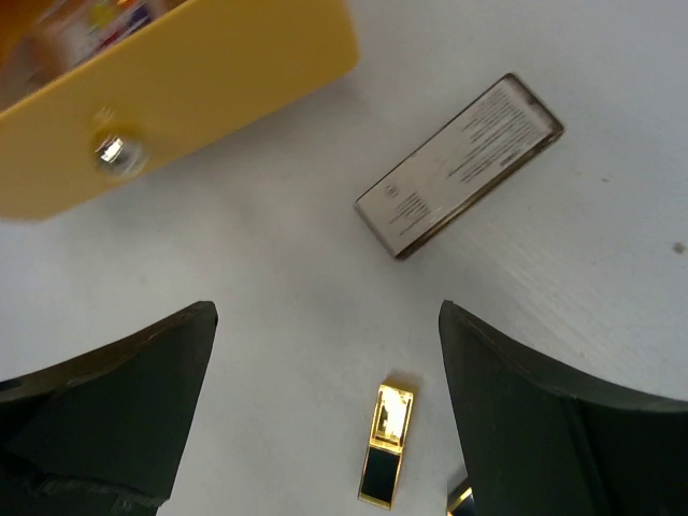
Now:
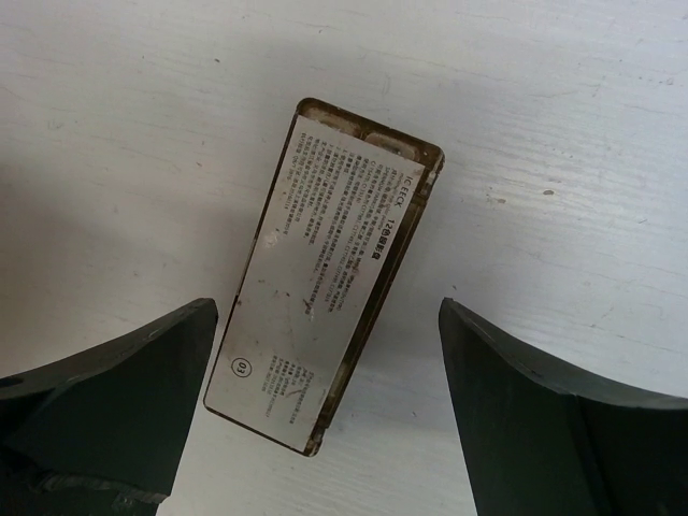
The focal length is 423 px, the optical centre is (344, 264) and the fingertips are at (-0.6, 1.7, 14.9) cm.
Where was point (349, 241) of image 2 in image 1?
[492, 150]
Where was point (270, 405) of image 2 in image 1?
[394, 219]
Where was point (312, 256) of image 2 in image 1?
[469, 148]
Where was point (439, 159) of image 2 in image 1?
[560, 132]
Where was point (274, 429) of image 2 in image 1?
[388, 234]
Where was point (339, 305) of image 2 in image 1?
[467, 181]
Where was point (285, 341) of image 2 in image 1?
[426, 186]
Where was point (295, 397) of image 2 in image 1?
[411, 221]
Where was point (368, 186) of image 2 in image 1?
[517, 128]
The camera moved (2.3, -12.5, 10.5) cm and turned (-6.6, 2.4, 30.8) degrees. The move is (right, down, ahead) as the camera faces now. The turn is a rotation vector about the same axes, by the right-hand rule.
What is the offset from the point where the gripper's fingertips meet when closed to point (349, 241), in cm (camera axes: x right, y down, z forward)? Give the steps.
Match in image 1: (492, 150)
Lens distortion: small
Corrected for the turn = (492, 150) rotated by (6.6, -2.4, -30.8) degrees = (385, 41)
Disparity in y = 41 - 241 = -200 px
Pixels from centre = 41 - 264 = -223 px
Depth = (focal length * move down - pixels from centre * move ahead) / disparity = (423 * (-12.5) - (-223) * 10.5) / (-200) = (-5287.5 - (-2341.5)) / (-200) = -2946 / (-200) = 14.7 cm
Right of the camera = (x - centre x) * depth / focal length = (349 - 344) * 14.7 / 423 = 0.2 cm
Down from the camera = (y - centre y) * depth / focal length = (241 - 264) * 14.7 / 423 = -0.8 cm
From the fingertips = (right, down, depth) - fingertips = (0.2, -0.8, 14.7) - (-0.6, 1.7, 14.9) = (0.8, -2.5, -0.2) cm
Is that point where the fingertips would close? no
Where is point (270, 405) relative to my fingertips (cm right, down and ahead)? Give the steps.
Match in image 1: (394, 219)
Lens distortion: small
Corrected for the turn = (394, 219) rotated by (6.6, -2.4, -30.8) degrees = (334, 156)
Disparity in y = 156 - 405 = -249 px
Pixels from centre = 156 - 264 = -108 px
Depth = (focal length * move down - pixels from centre * move ahead) / disparity = (423 * (-12.5) - (-108) * 10.5) / (-249) = (-5287.5 - (-1134)) / (-249) = -4153.5 / (-249) = 16.7 cm
Right of the camera = (x - centre x) * depth / focal length = (270 - 344) * 16.7 / 423 = -2.9 cm
Down from the camera = (y - centre y) * depth / focal length = (405 - 264) * 16.7 / 423 = 5.6 cm
From the fingertips = (right, down, depth) - fingertips = (-2.9, 5.6, 16.7) - (-0.6, 1.7, 14.9) = (-2.3, 3.9, 1.8) cm
Is that point where the fingertips would close? no
